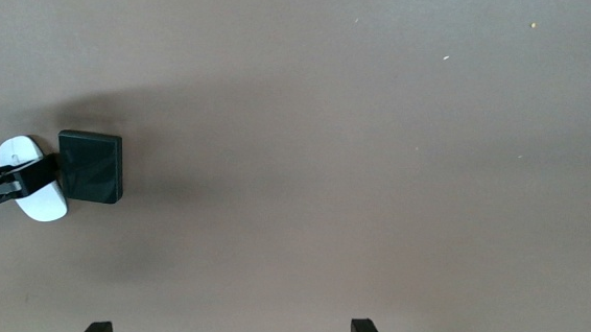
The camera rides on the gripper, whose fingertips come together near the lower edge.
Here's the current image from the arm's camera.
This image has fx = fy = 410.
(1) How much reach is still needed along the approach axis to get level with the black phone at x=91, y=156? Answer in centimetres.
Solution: Around 31.2 centimetres to go.
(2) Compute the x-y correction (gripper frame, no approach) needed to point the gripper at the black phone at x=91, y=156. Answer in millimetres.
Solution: It's 181 millimetres to the left and 53 millimetres up in the gripper's frame.
